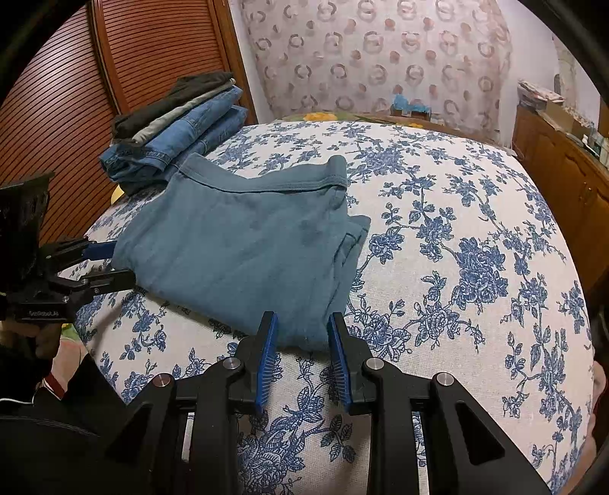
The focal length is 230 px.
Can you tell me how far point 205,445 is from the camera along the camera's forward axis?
0.042 metres

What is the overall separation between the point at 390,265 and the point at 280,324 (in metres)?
0.081

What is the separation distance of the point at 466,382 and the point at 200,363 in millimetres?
152

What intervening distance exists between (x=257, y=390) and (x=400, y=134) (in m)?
0.359

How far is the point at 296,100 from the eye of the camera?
1.798 metres

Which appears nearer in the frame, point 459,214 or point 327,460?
point 327,460

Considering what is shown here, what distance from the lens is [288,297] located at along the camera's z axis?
13.5 centimetres

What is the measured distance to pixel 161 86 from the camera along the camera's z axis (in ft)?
2.109

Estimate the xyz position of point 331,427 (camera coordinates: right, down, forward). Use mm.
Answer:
(14, 80, 95)

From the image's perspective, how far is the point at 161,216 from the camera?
0.203m

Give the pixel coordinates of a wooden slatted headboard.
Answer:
(76,95)

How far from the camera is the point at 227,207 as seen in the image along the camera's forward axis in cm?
20.6

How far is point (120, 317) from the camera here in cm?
15.9

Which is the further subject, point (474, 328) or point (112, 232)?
point (112, 232)

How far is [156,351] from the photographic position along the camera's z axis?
0.136 m

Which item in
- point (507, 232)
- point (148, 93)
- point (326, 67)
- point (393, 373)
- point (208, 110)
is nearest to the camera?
point (393, 373)

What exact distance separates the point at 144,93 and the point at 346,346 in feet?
3.368

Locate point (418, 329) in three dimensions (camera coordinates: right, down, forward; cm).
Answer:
(6.4, 3.8, 12.0)
